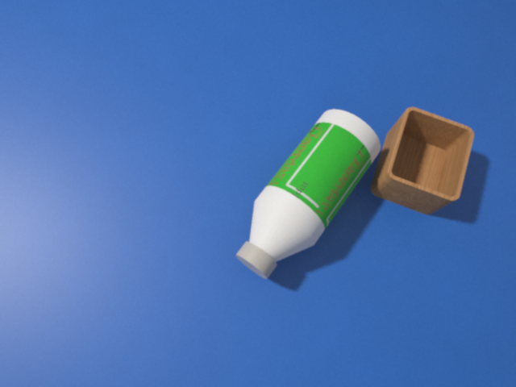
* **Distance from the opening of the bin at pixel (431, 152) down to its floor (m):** 0.041 m
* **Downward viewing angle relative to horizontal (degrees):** 72 deg
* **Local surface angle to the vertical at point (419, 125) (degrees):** 0 deg
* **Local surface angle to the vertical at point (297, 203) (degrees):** 88 deg
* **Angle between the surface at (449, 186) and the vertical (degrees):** 0 deg
